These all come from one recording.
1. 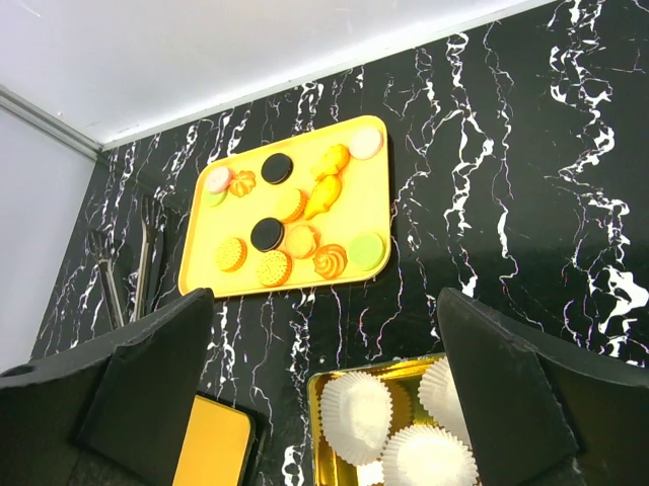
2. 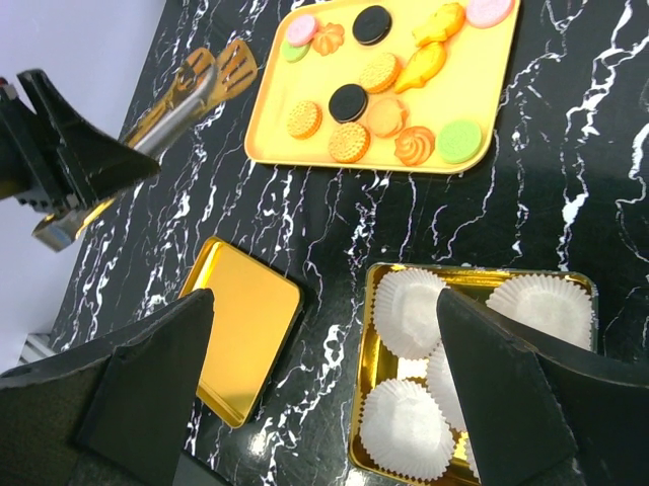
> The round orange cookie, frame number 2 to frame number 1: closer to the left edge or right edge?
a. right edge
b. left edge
b
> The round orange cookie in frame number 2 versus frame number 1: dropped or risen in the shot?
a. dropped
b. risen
b
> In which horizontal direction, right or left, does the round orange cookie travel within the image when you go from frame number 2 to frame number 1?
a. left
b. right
a
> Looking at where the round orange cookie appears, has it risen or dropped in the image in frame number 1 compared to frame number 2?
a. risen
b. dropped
b
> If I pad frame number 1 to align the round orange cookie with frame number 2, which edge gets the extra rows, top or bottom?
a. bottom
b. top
a
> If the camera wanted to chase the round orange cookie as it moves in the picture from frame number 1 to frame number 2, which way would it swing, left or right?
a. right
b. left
a
